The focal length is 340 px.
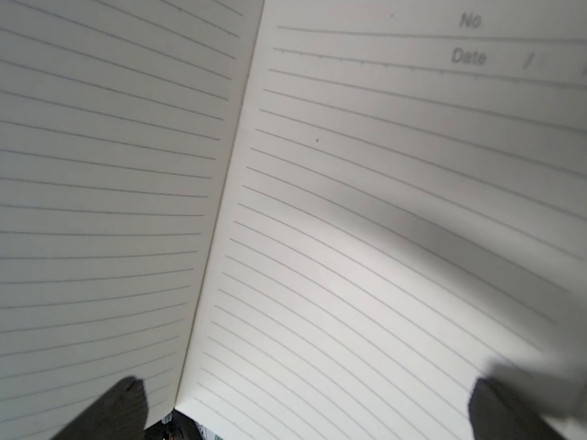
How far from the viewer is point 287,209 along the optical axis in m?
0.148

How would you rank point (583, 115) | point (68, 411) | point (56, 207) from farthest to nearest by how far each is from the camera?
point (68, 411) → point (56, 207) → point (583, 115)

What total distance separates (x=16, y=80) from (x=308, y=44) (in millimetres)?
97

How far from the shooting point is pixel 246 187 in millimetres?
162

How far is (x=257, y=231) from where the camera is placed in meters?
0.159

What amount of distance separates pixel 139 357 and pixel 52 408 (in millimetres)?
34

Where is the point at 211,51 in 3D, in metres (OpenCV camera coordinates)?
(-0.033, -0.064, 0.137)

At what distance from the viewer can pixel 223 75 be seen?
143mm

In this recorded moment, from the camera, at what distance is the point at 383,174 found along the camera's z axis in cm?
11.3

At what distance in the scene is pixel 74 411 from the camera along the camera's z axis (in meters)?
0.151

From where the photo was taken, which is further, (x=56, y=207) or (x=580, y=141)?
(x=56, y=207)

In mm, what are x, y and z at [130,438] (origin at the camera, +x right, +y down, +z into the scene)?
(-42, 52, 93)

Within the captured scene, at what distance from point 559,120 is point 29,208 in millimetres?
157

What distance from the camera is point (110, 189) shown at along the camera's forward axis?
0.132 metres

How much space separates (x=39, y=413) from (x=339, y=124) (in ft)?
0.518

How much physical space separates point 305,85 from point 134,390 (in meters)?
0.112

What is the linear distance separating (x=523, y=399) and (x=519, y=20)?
9.2 cm

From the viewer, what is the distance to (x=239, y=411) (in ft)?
0.578

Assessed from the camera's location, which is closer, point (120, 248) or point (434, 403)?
point (434, 403)

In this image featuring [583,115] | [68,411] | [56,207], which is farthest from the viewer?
[68,411]

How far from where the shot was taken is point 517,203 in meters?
0.084

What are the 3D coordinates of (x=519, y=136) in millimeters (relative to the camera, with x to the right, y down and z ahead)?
(57, -20, 81)
